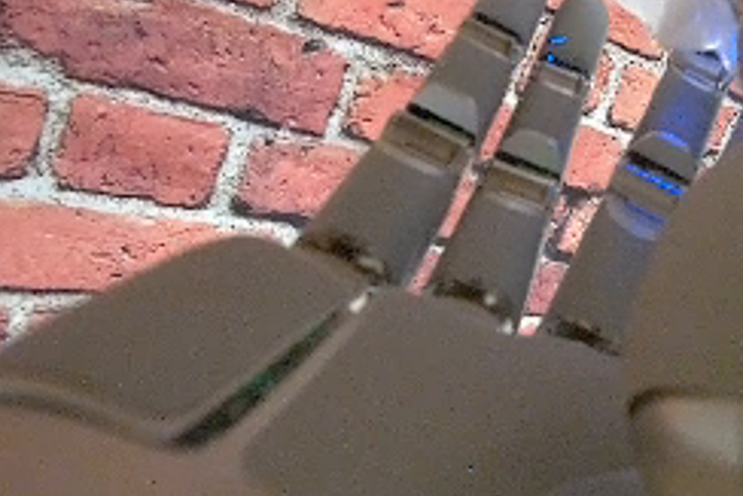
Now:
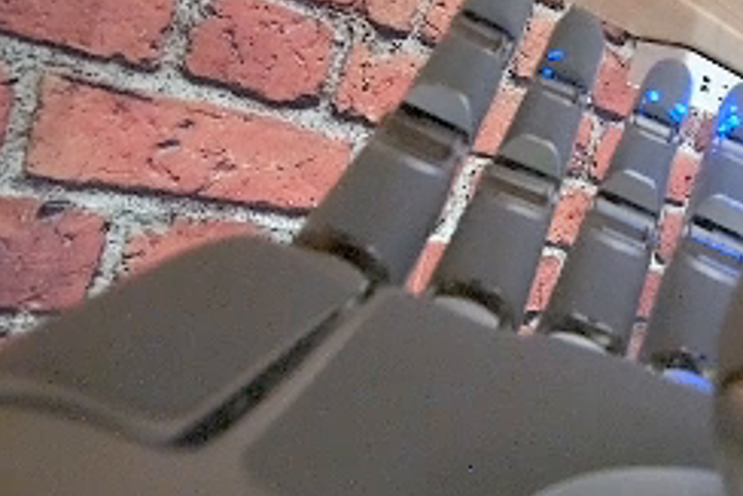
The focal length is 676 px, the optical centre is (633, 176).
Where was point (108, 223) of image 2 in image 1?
[347, 65]
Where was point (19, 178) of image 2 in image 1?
[292, 17]
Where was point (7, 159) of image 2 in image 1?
[286, 1]
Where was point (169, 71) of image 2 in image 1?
out of view
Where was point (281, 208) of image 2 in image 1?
hidden
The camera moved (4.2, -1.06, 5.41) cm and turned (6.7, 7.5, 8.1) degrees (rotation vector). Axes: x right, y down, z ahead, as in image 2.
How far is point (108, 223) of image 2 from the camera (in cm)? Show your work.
In image 1: (347, 65)
Lens distortion: small, but non-square pixels can throw off triangulation
Depth by eye ~ 40.5 cm
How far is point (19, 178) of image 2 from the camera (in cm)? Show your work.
In image 1: (292, 17)
Lens distortion: small, but non-square pixels can throw off triangulation
Depth by eye ~ 36.9 cm
